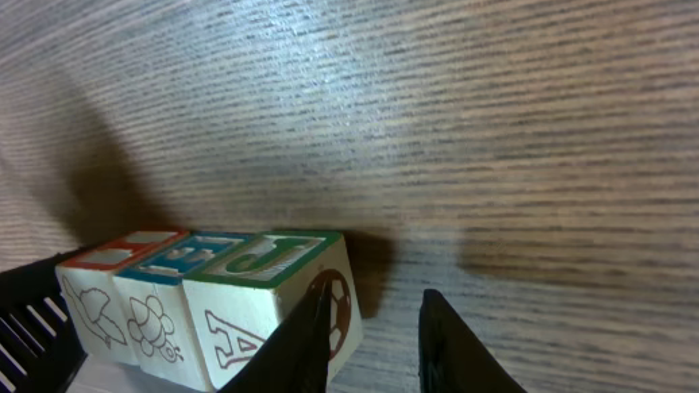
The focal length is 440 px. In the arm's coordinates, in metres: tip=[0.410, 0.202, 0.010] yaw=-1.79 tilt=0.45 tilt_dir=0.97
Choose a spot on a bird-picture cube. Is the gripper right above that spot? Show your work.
Bird-picture cube: at (247, 286)
Where the gripper would land: (405, 265)
Offset right in the picture ≈ -0.026 m
Offset up in the picture ≈ 0.003 m
Picture right, in the arm's axes = (cos(yaw), sin(yaw)) = (cos(-1.79), sin(-1.79)) = (-0.217, -0.976)
Picture up, in the arm's axes = (-sin(yaw), cos(yaw)) = (0.976, -0.217)
Move = offset right × picture right + offset up × picture up = -0.026 × (-0.217, -0.976) + 0.003 × (0.976, -0.217) = (0.009, 0.025) m
New position = tip + move = (0.410, 0.202) + (0.009, 0.025) = (0.419, 0.227) m
Length of the move = √(0.009² + 0.025²) = 0.027 m
Lined up (within 0.02 m)? 0.027 ≥ 0.02, so no
